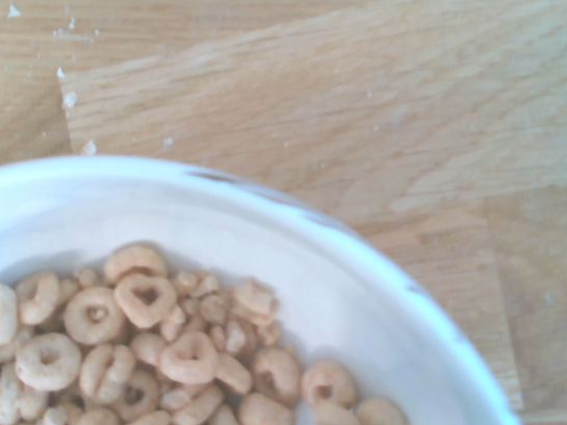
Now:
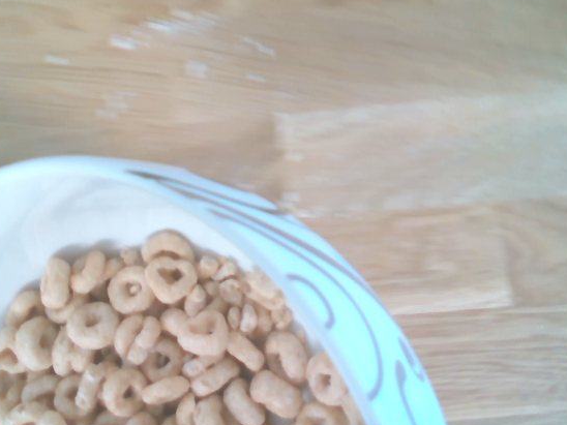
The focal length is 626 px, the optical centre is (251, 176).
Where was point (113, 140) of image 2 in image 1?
out of view
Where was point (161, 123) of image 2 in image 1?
out of view
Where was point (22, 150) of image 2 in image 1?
out of view
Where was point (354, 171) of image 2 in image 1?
[201, 166]
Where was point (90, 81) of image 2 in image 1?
out of view
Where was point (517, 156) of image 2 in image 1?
[523, 100]
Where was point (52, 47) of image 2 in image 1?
out of view
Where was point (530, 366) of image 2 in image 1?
out of view
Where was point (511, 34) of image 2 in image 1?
out of view
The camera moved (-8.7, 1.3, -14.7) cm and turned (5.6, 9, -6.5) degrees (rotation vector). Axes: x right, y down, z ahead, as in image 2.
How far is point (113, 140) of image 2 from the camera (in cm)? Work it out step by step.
Match in image 1: out of view, so can't triangulate
Estimated depth ≈ 30.3 cm
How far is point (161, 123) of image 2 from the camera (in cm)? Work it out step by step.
Match in image 1: out of view, so can't triangulate
Estimated depth ≈ 30.3 cm
